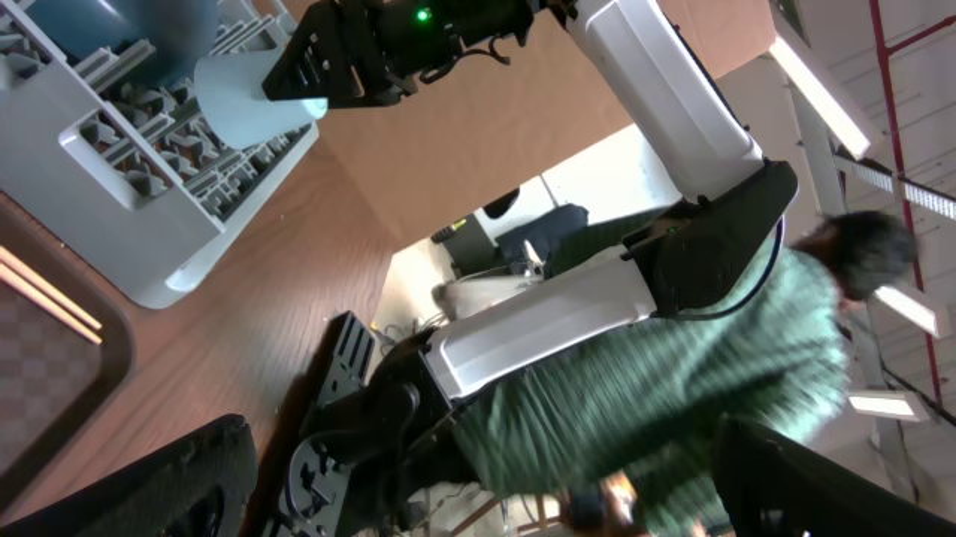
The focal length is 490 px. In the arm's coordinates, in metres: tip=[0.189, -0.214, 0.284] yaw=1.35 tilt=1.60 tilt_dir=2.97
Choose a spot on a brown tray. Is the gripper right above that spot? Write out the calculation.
Brown tray: at (61, 372)
Where the gripper would land: below the picture
Gap right in the picture ≈ -0.038 m
Gap up in the picture ≈ 0.183 m
Picture right, in the arm's axes = (cos(yaw), sin(yaw)) = (cos(1.35), sin(1.35)) = (0.219, 0.976)
Picture up, in the arm's axes = (-sin(yaw), cos(yaw)) = (-0.976, 0.219)
Move = gap right × picture right + gap up × picture up = -0.038 × (0.219, 0.976) + 0.183 × (-0.976, 0.219) = (-0.187, 0.003) m
Target = tip + move = (0.189, -0.214) + (-0.187, 0.003) = (0.002, -0.211) m
Length of the move = √((-0.187)² + 0.003²) = 0.187 m
Lined up (within 0.02 m)? 0.187 ≥ 0.02, so no
